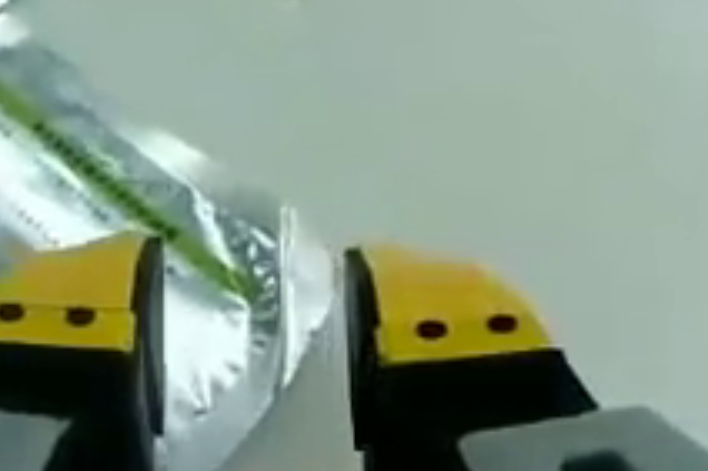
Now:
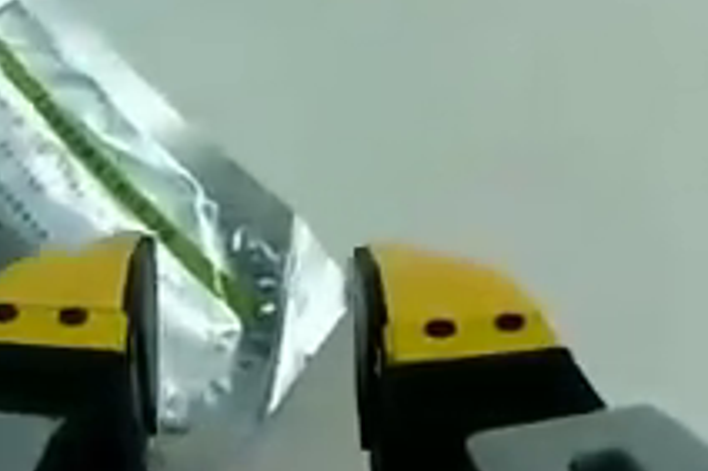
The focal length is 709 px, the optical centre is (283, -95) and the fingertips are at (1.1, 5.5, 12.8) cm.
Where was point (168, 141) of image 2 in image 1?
[164, 155]
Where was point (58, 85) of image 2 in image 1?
[55, 116]
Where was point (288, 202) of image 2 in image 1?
[278, 194]
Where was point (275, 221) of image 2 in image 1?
[269, 212]
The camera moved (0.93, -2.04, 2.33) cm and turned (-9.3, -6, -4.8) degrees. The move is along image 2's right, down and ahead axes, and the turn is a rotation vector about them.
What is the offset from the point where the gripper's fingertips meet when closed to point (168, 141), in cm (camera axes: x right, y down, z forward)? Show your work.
Match in image 1: (164, 155)
Lens distortion: large, but it has little effect on this depth
Corrected for the turn = (164, 155) rotated by (9.3, 6, 4.8) degrees = (228, 22)
Disparity in y = 22 − 141 = -119 px
Pixels from centre = 22 − (-95) = 117 px
Depth = (focal length × move down − pixels from centre × move ahead) ÷ disparity = (709 × (-2.04) − 117 × 2.33) ÷ (-119) = (-1446.36 − 272.61) ÷ (-119) = -1718.97 ÷ (-119) = 14.4 cm
Right of the camera ≈ -2.5 cm
Down from the camera ≈ 5.1 cm
Offset = (right, down, depth) − fingertips = (-2.5, 5.1, 14.4) − (1.1, 5.5, 12.8) = (-3.6, -0.4, 1.6) cm
Between the fingers? no
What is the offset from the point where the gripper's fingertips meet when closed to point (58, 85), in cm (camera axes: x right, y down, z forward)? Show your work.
Match in image 1: (55, 116)
Lens distortion: large, but it has little effect on this depth
Corrected for the turn = (55, 116) rotated by (9.3, 6, 4.8) degrees = (129, -24)
Disparity in y = -24 − 85 = -109 px
Pixels from centre = -24 − (-95) = 71 px
Depth = (focal length × move down − pixels from centre × move ahead) ÷ disparity = (709 × (-2.04) − 71 × 2.33) ÷ (-109) = (-1446.36 − 165.43) ÷ (-109) = -1611.79 ÷ (-109) = 14.8 cm
Right of the camera ≈ -5.0 cm
Down from the camera ≈ 4.0 cm
Offset = (right, down, depth) − fingertips = (-5.0, 4.0, 14.8) − (1.1, 5.5, 12.8) = (-6.1, -1.5, 2.0) cm
Between the fingers? no
